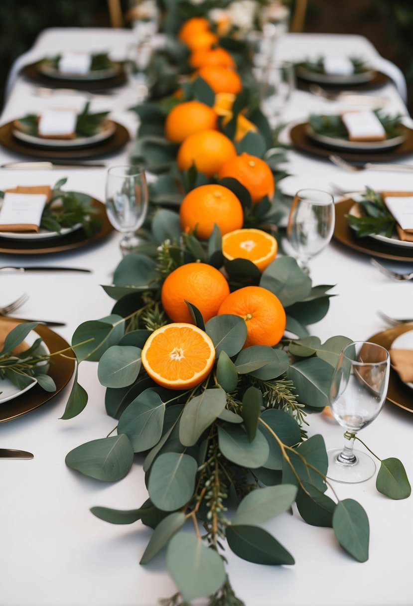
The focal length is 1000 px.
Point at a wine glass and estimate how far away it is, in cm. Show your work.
Position in the image: (357, 405)
Endpoints: (346, 482), (365, 341)
Span in the image = √((365 - 346)² + (482 - 341)²) = 142 px
Real span ≈ 17.3 cm
Distance from the camera = focal length × real span / span in the image = 1000 × 17.3 / 142 = 121.8 cm
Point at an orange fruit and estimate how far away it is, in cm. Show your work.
Position in the image: (178, 356)
Endpoints: (141, 358), (214, 353)
Span in the image = √((214 - 141)² + (358 - 353)²) = 73 px
Real span ≈ 9.4 cm
Distance from the camera = focal length × real span / span in the image = 1000 × 9.4 / 73 = 128.8 cm
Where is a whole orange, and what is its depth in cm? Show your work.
Position in the image: (194, 291)
Endpoints: (162, 303), (226, 280)
Span in the image = √((226 - 162)² + (303 - 280)²) = 68 px
Real span ≈ 9.4 cm
Distance from the camera = focal length × real span / span in the image = 1000 × 9.4 / 68 = 138.2 cm
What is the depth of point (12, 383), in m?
1.338
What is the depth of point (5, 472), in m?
1.252
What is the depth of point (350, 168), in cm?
200.1
